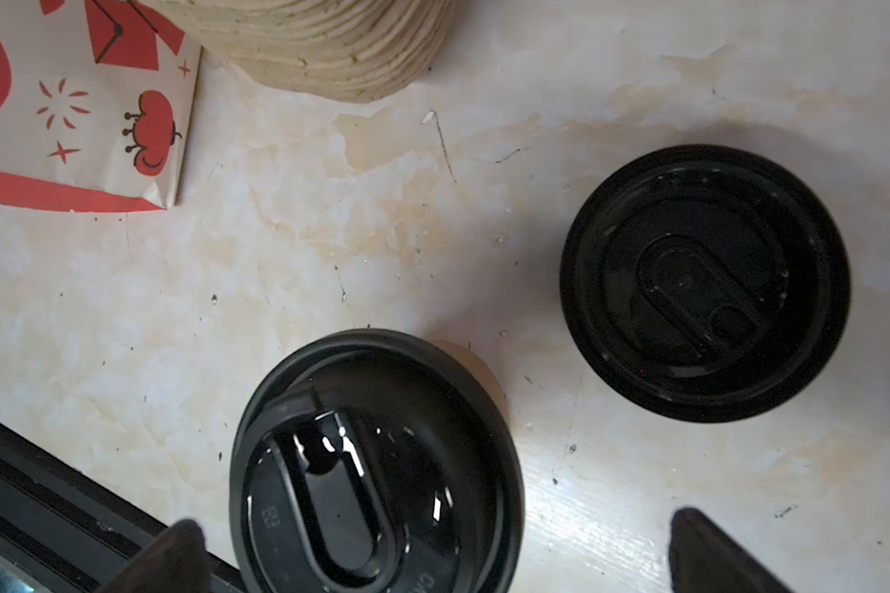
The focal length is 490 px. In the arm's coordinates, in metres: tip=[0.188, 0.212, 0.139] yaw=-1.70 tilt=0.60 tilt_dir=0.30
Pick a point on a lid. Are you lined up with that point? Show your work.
Lid: at (702, 272)
Going straight down, the gripper lands at: (473, 490)
Gap right in the image ≈ 0.070 m
Gap up in the image ≈ 0.056 m
Image right, in the arm's axes = (cos(yaw), sin(yaw)) = (cos(-1.70), sin(-1.70)) = (-0.129, -0.992)
Image up, in the arm's axes = (-sin(yaw), cos(yaw)) = (0.992, -0.129)
Move = gap right * image right + gap up * image up = 0.070 * (-0.129, -0.992) + 0.056 * (0.992, -0.129) = (0.047, -0.077) m
Target = tip + move = (0.188, 0.212) + (0.047, -0.077) = (0.235, 0.135) m
Distance to move = sqrt(0.047^2 + (-0.077)^2) = 0.090 m
Lined up (within 0.02 m)? 0.090 >= 0.02, so no
